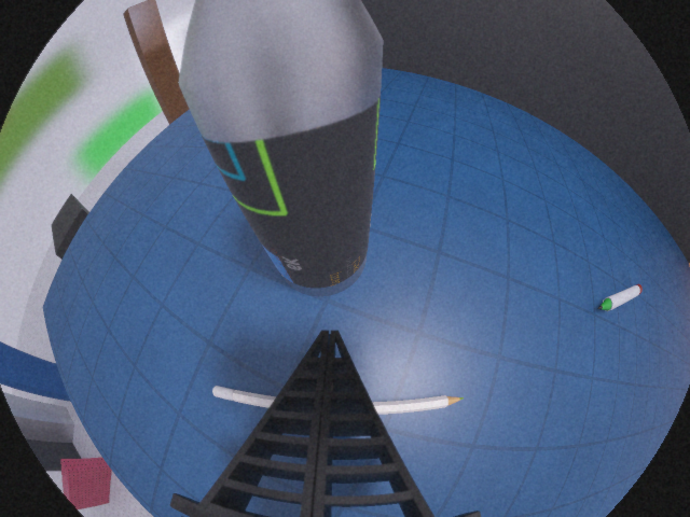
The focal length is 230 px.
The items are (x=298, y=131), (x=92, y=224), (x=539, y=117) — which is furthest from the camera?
(x=539, y=117)

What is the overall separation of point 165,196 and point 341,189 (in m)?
0.246

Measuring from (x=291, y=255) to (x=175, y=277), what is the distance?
12.8cm

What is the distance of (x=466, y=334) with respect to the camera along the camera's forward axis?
0.124 metres

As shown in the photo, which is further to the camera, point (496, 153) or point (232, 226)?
point (496, 153)

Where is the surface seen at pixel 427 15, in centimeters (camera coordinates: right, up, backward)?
(15.7, 46.2, -23.4)

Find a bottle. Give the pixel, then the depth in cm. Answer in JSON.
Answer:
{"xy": [292, 126], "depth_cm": 4.4}

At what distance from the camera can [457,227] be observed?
0.531ft

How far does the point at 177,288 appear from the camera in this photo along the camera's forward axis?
144 mm

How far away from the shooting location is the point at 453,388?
10.9 cm

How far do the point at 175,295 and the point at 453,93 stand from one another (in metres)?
0.498

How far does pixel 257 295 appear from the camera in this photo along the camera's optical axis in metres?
0.141

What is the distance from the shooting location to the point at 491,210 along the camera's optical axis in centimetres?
17.0

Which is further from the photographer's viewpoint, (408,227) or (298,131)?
(408,227)

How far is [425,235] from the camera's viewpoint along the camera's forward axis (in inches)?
6.26

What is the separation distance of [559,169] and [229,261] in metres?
0.424

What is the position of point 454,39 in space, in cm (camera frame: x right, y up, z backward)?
(21.2, 42.5, -25.8)

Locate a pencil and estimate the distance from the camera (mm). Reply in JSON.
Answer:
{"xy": [380, 405], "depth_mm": 102}

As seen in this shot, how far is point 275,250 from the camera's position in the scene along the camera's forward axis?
0.095 m
